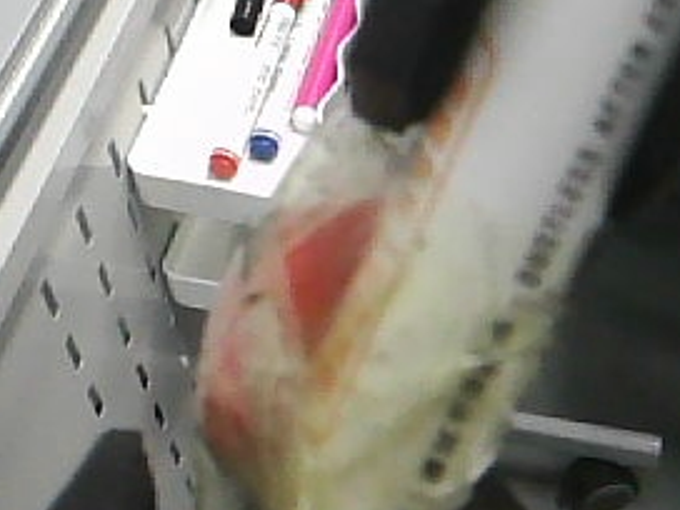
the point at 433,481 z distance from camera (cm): 9.9
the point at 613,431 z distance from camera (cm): 119.9
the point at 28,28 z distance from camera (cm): 44.3
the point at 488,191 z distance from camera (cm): 8.9
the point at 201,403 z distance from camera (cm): 11.1
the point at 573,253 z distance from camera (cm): 9.1
